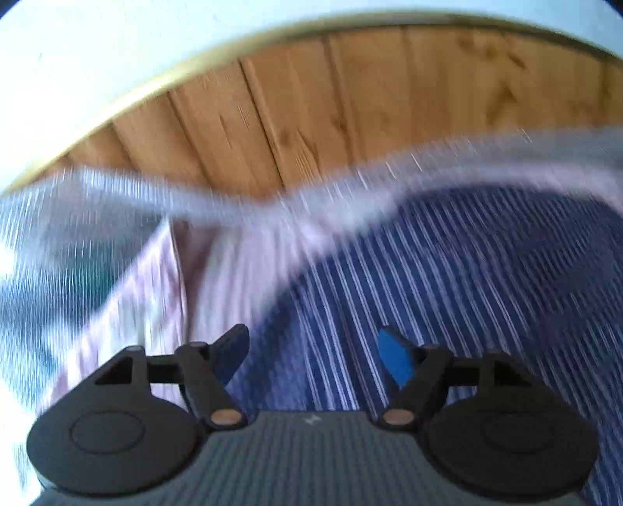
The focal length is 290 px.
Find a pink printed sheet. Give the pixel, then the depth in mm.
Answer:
[218,280], 354 mm

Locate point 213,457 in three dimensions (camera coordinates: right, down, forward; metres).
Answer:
(-0.020, 0.038, 0.046)

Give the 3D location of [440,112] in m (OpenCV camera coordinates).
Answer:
(0.163, -0.198, 0.313)

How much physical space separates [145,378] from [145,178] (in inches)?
14.41

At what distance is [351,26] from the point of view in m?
0.241

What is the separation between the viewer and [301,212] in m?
0.390

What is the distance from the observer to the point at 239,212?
387mm

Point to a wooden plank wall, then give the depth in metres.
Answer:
[351,101], 0.311 metres

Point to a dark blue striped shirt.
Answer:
[448, 280]

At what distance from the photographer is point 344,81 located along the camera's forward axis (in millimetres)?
292

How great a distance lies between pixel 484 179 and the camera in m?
0.320

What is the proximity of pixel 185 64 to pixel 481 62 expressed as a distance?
36.4cm

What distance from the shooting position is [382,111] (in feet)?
1.047

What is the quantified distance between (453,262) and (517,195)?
0.152 meters

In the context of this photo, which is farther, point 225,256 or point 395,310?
point 225,256

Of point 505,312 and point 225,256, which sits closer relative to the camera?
point 505,312

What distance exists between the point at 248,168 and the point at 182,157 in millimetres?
96

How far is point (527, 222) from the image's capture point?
0.881 feet

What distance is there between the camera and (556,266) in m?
0.229
